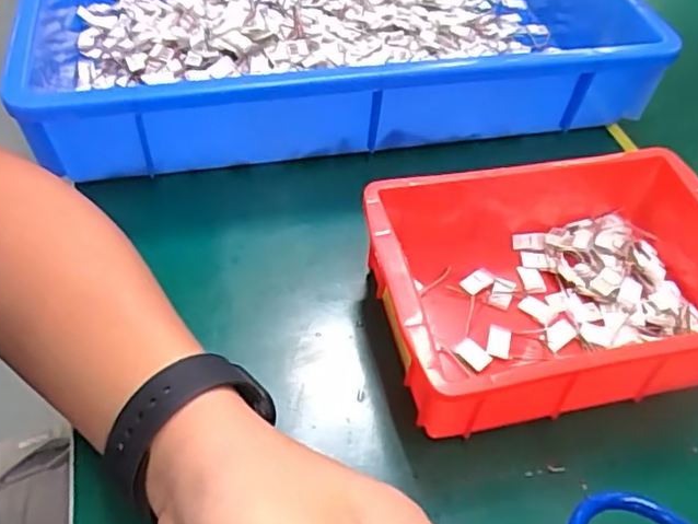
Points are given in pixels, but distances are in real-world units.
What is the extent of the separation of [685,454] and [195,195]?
320mm

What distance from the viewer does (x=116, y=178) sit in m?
0.414

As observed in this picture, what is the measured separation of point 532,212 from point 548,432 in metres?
0.138

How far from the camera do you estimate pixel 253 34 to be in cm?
46.8

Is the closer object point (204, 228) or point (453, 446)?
point (453, 446)

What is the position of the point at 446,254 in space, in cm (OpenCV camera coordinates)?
(5.9, -0.5, 38.6)

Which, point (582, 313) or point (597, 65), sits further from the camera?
point (597, 65)

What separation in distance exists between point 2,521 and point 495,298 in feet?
1.252

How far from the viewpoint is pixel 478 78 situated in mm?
396

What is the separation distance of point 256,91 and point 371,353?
16.2 cm

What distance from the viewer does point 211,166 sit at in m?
0.419

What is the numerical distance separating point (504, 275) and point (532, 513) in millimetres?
134

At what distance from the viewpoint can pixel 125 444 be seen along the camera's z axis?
249mm

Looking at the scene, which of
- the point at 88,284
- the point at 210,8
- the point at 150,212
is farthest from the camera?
the point at 210,8

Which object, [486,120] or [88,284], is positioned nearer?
[88,284]

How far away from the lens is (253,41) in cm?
47.1

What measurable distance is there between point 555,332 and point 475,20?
28.3 cm

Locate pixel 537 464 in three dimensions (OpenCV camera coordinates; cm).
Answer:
(9.2, 9.9, 31.9)

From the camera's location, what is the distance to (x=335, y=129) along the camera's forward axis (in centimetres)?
41.6

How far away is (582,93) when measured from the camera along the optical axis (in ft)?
1.417

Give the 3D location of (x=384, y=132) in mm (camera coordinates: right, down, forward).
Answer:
(24, -87, 427)

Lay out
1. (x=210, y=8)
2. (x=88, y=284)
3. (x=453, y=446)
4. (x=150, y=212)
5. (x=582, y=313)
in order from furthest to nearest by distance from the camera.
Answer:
(x=210, y=8)
(x=150, y=212)
(x=582, y=313)
(x=453, y=446)
(x=88, y=284)

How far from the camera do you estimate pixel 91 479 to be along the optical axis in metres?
0.298
